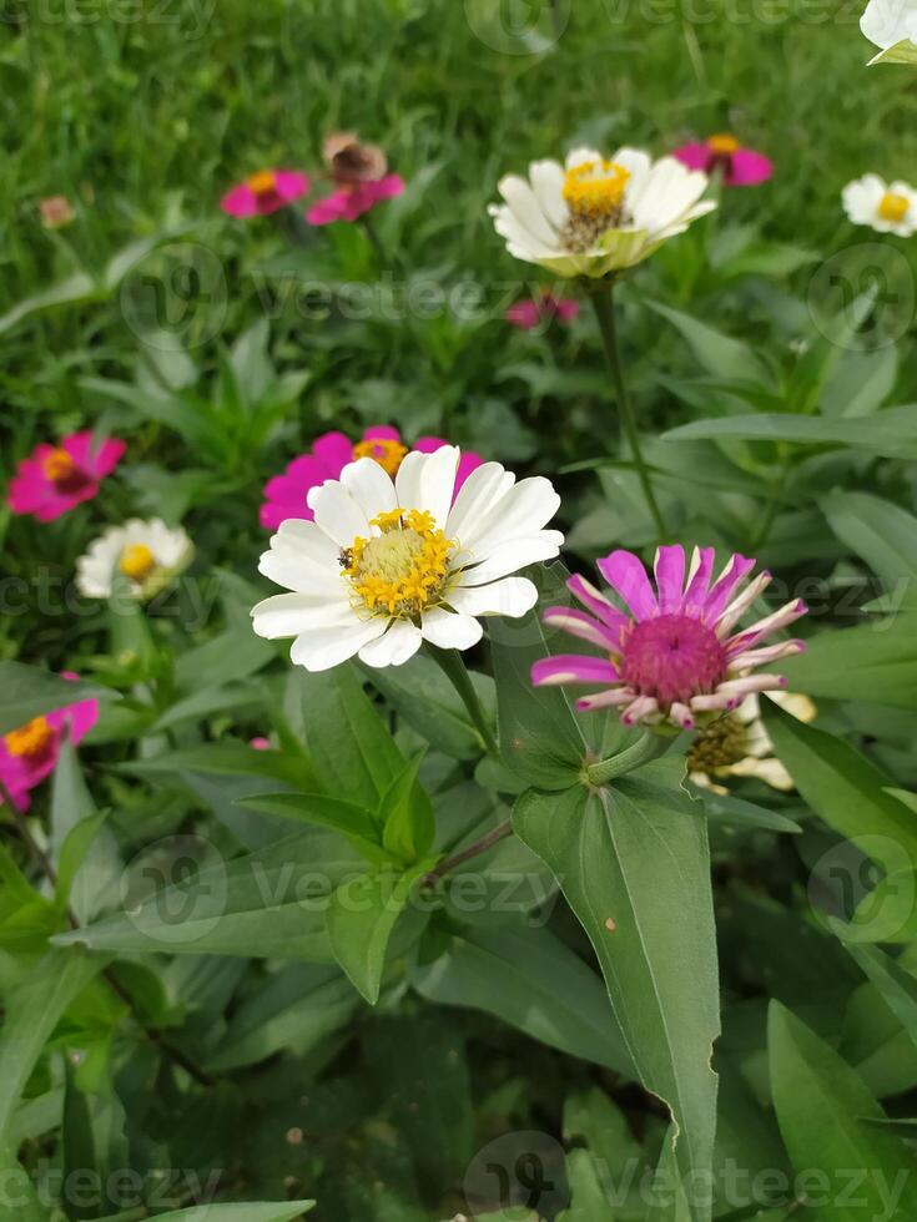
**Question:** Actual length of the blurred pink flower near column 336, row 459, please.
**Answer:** 5.0 cm

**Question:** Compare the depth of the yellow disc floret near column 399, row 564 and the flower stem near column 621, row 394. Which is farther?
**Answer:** the flower stem

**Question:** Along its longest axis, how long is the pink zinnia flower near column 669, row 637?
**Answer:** 4.4 cm

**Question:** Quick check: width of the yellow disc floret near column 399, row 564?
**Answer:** 2.0 cm

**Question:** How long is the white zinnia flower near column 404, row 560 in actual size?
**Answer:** 5.9 cm

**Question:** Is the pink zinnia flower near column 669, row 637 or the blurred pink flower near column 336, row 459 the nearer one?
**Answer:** the pink zinnia flower

